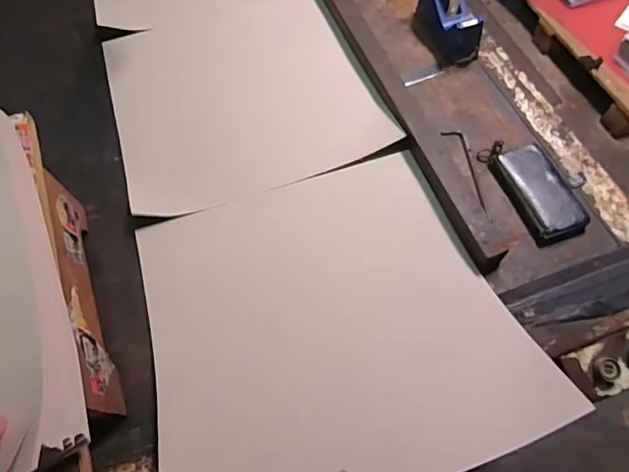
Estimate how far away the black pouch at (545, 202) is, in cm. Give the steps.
Endpoints: (513, 149), (569, 238)
Physical size ~ 16.0 cm
Size in pixels = sqrt((569 - 513)**2 + (238 - 149)**2) = 105 px
Focal length ~ 460 px
Depth = focal length * physical size / size in pixels = 460 * 16.0 / 105 = 70.1 cm
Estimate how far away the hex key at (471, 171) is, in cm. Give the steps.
Endpoints: (441, 131), (490, 219)
Physical size ~ 16.1 cm
Size in pixels = sqrt((490 - 441)**2 + (219 - 131)**2) = 101 px
Depth = focal length * physical size / size in pixels = 460 * 16.1 / 101 = 73.3 cm
